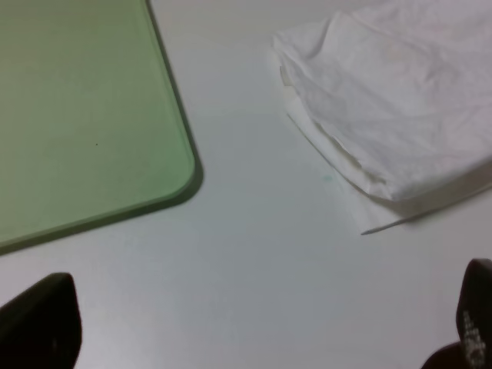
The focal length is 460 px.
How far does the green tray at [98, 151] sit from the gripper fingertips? 35.1 cm
